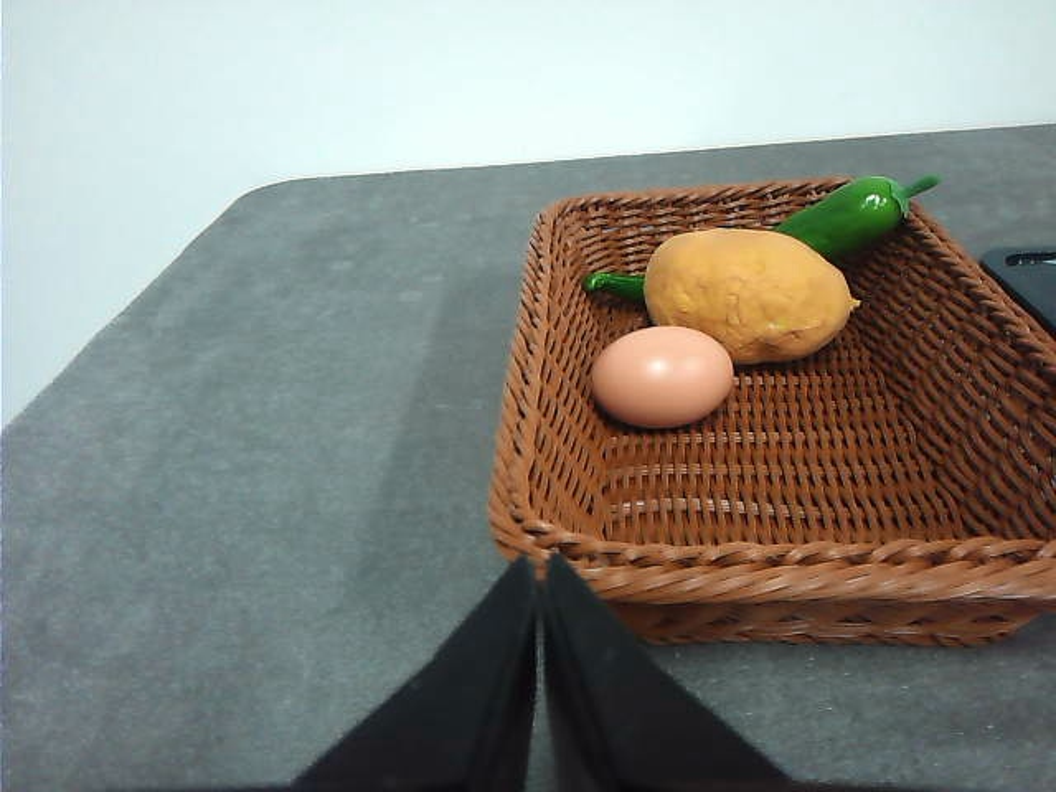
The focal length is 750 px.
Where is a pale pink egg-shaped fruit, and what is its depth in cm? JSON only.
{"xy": [664, 373], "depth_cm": 30.5}
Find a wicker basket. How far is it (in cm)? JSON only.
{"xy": [561, 497], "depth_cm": 25.5}
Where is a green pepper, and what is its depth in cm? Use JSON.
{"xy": [850, 213], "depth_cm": 36.8}
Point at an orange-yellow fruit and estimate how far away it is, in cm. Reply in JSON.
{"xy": [751, 296], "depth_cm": 32.5}
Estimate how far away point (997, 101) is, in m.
0.690
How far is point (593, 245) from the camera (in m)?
0.429
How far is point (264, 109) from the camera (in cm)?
68.2
